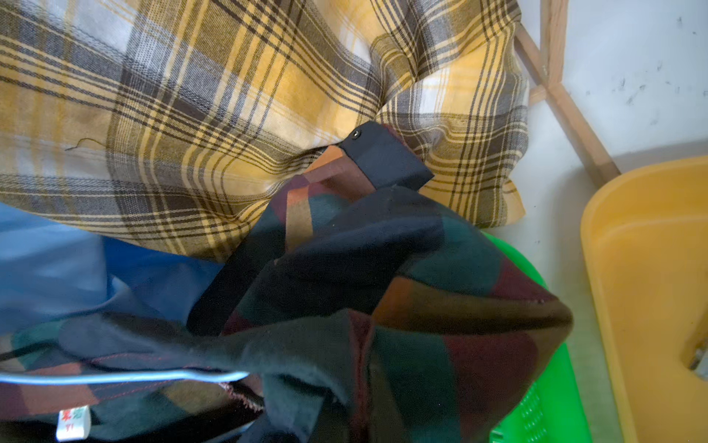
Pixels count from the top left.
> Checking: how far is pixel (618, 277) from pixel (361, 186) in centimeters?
22.3 cm
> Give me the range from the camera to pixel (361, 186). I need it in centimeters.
23.4 cm
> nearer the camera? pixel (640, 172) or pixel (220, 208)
Pixel (640, 172)
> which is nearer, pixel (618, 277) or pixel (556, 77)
Pixel (618, 277)
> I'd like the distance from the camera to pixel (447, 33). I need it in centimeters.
28.2 cm
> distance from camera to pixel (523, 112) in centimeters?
26.5 cm
